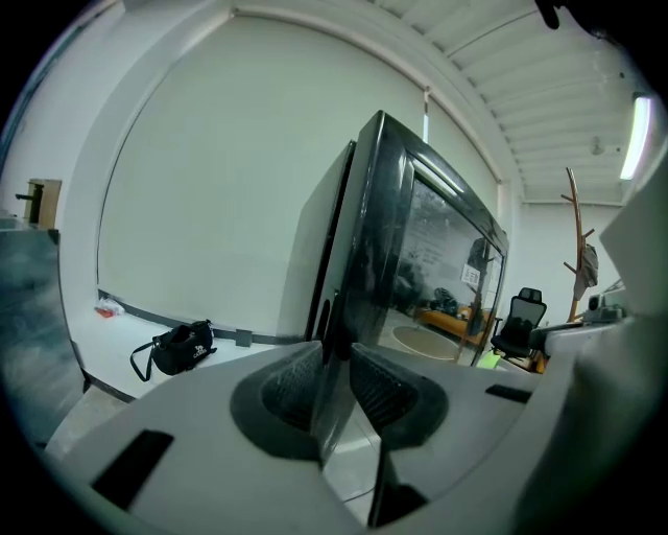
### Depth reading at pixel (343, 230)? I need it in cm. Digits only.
11

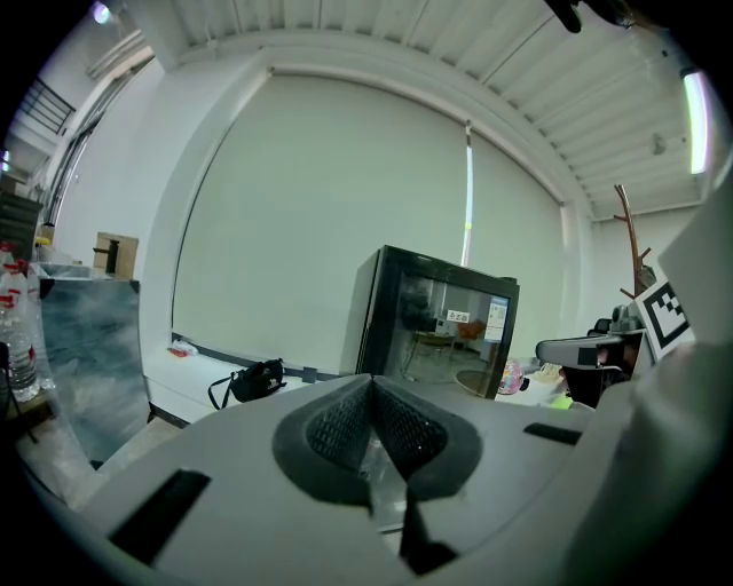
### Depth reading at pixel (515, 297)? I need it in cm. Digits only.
37

